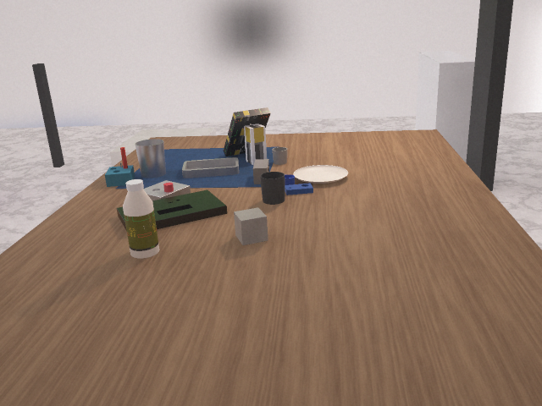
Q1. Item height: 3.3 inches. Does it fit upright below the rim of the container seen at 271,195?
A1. no

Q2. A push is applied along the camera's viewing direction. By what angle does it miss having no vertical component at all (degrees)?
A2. 21

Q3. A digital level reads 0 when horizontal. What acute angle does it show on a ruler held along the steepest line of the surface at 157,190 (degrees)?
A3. 1

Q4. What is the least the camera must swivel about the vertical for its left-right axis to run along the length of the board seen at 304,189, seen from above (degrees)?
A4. 6

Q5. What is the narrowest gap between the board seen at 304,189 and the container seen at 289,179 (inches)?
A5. 1.1

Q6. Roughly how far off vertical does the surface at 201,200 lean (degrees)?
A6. 90

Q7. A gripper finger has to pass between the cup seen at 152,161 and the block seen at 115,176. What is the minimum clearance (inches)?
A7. 0.6

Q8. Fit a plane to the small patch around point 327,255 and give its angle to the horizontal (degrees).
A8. 0

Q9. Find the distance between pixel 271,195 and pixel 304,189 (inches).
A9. 4.0

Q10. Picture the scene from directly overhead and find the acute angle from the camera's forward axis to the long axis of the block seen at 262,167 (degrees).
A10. 4

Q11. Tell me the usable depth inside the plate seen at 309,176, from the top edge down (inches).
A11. 0.5

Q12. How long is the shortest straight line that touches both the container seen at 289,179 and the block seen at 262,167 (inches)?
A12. 1.4

